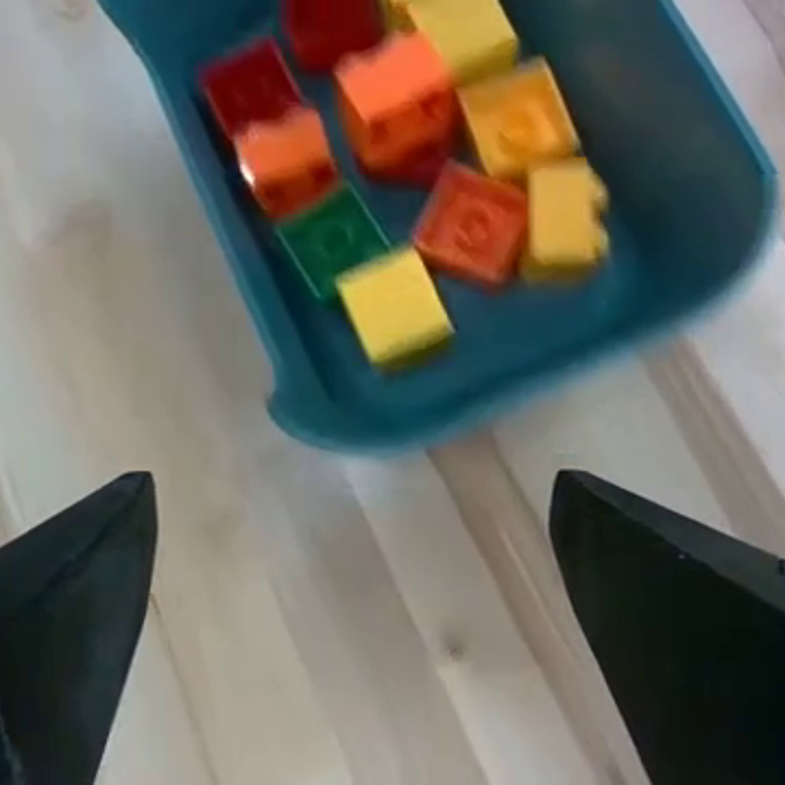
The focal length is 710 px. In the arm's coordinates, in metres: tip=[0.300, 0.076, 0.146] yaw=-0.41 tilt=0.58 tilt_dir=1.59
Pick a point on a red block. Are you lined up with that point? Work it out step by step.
Red block: at (247, 79)
Going straight down, the gripper lands at: (443, 504)
Gap right in the image ≈ -0.066 m
Gap up in the image ≈ 0.160 m
Image right, in the arm's axes = (cos(yaw), sin(yaw)) = (cos(-0.41), sin(-0.41)) = (0.917, -0.399)
Image up, in the arm's axes = (-sin(yaw), cos(yaw)) = (0.399, 0.917)
Move = gap right × image right + gap up × image up = -0.066 × (0.917, -0.399) + 0.160 × (0.399, 0.917) = (0.003, 0.173) m
New position = tip + move = (0.300, 0.076) + (0.003, 0.173) = (0.303, 0.249) m
Distance to move = √(0.003² + 0.173²) = 0.173 m
Lined up (within 0.02 m)? 0.173 ≥ 0.02, so no
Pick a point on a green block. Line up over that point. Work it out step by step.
Green block: at (334, 238)
Going straight down, the gripper lands at: (443, 504)
Gap right in the image ≈ -0.035 m
Gap up in the image ≈ 0.096 m
Image right, in the arm's axes = (cos(yaw), sin(yaw)) = (cos(-0.41), sin(-0.41)) = (0.917, -0.399)
Image up, in the arm's axes = (-sin(yaw), cos(yaw)) = (0.399, 0.917)
Move = gap right × image right + gap up × image up = -0.035 × (0.917, -0.399) + 0.096 × (0.399, 0.917) = (0.006, 0.102) m
New position = tip + move = (0.300, 0.076) + (0.006, 0.102) = (0.306, 0.178) m
Distance to move = √(0.006² + 0.102²) = 0.102 m
Lined up before moving (within 0.02 m)? 0.102 ≥ 0.02, so no
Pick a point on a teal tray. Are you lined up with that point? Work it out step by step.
Teal tray: at (672, 149)
Going straight down, the gripper lands at: (443, 504)
Gap right in the image ≈ 0.073 m
Gap up in the image ≈ 0.104 m
Image right, in the arm's axes = (cos(yaw), sin(yaw)) = (cos(-0.41), sin(-0.41)) = (0.917, -0.399)
Image up, in the arm's axes = (-sin(yaw), cos(yaw)) = (0.399, 0.917)
Move = gap right × image right + gap up × image up = 0.073 × (0.917, -0.399) + 0.104 × (0.399, 0.917) = (0.108, 0.066) m
New position = tip + move = (0.300, 0.076) + (0.108, 0.066) = (0.408, 0.142) m
Distance to move = √(0.108² + 0.066²) = 0.127 m
Lined up (within 0.02 m)? 0.127 ≥ 0.02, so no
